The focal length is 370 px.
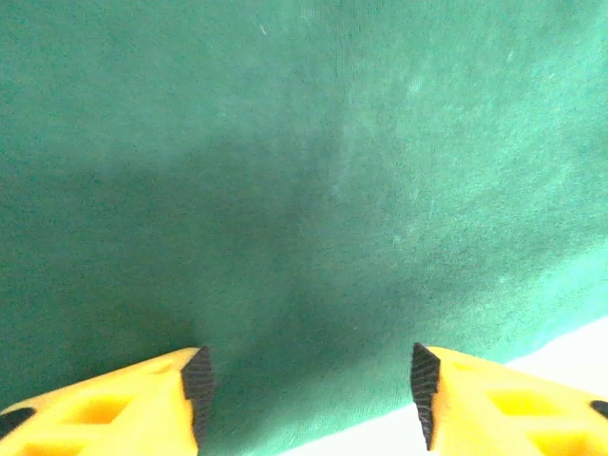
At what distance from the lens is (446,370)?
0.076 m

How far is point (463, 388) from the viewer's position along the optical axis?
68 millimetres

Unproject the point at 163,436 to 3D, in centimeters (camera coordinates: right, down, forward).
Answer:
(-2.6, 3.8, 6.8)

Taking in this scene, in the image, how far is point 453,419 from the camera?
7.0 cm

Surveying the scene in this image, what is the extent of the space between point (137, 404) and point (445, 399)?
0.058 m

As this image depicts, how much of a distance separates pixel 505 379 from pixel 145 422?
0.066 m

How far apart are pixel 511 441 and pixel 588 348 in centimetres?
15.8

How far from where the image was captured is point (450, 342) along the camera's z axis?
12.6cm

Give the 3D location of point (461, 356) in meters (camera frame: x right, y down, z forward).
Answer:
(0.035, 0.029, 0.082)

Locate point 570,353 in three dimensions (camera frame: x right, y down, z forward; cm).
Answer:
(12.0, 5.7, 16.7)

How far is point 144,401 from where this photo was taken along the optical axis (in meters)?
0.066

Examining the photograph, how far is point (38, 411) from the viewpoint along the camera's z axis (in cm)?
6.3

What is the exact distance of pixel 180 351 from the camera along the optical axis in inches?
3.39

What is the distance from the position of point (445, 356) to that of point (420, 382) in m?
0.012

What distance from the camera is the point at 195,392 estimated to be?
8.4 cm

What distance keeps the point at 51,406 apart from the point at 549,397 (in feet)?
0.287

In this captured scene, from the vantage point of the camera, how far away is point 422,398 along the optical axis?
8.8cm
